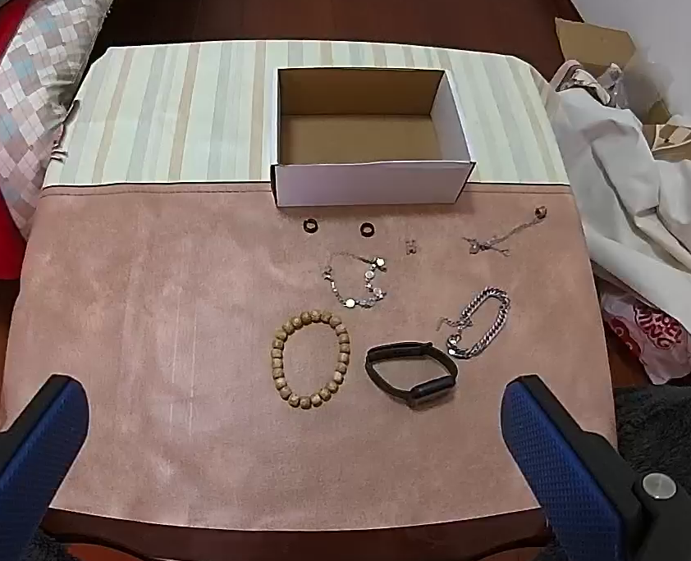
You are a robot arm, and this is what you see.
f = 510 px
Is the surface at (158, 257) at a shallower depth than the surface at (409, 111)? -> yes
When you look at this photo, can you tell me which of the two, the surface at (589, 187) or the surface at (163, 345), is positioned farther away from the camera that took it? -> the surface at (589, 187)
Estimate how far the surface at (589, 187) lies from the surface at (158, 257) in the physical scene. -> 80.3 centimeters
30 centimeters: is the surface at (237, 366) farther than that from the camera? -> yes
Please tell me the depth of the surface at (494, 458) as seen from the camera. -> 40.7 centimeters
